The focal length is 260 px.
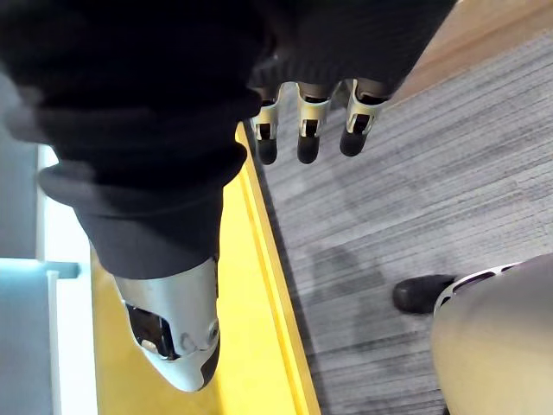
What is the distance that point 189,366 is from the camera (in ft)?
0.232

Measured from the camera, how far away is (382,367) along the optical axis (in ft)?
1.758

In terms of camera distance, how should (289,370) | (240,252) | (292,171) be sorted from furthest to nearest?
(292,171)
(240,252)
(289,370)

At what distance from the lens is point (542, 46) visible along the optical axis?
1.696 ft

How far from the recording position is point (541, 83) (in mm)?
508

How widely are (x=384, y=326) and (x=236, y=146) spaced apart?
0.599m

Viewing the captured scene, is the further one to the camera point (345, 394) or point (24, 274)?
point (24, 274)

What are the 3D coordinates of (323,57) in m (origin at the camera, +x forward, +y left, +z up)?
(0.077, -0.016, 0.047)

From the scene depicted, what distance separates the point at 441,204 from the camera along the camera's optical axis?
1.804 ft

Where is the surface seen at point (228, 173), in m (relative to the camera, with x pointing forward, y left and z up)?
(0.060, 0.009, 0.010)

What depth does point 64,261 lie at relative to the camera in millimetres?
979

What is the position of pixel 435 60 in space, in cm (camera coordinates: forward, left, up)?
(54.3, -34.5, 32.9)

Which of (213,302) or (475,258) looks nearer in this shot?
(213,302)

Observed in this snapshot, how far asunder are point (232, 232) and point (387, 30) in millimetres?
452

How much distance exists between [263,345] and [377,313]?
26.9 centimetres

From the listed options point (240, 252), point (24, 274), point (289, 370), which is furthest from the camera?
point (24, 274)

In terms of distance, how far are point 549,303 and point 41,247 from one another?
1259 mm

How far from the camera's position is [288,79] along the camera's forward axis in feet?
0.279

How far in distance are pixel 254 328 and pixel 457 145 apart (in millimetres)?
558

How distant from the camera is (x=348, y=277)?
1.974 feet

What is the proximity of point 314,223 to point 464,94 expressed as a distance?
0.432 m

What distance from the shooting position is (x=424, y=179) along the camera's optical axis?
0.573m

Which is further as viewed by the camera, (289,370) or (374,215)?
(374,215)
